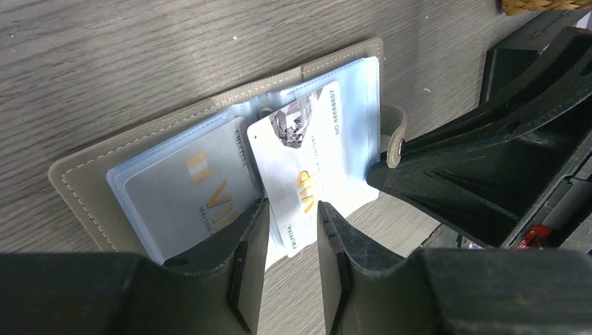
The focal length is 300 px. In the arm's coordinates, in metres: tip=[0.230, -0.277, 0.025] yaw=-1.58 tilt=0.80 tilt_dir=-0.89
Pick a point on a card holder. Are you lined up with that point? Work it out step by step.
Card holder: pixel (79, 171)
Spot straight below the gripper: (284, 202)
Error right in the picture ≈ -0.078 m
Error up in the picture ≈ 0.035 m
Picture right, in the arm's axes = (cos(yaw), sin(yaw)) = (cos(-1.58), sin(-1.58)) = (-0.009, -1.000)
Picture up, in the arm's axes = (-sin(yaw), cos(yaw)) = (1.000, -0.009)
Move = error right * picture right + error up * picture up = -0.078 * (-0.009, -1.000) + 0.035 * (1.000, -0.009) = (0.036, 0.078) m
New position = tip + move = (0.230, -0.277) + (0.036, 0.078) = (0.266, -0.199) m
Length of the move = sqrt(0.036^2 + 0.078^2) = 0.086 m
Lined up (within 0.02 m)? 0.086 >= 0.02, so no
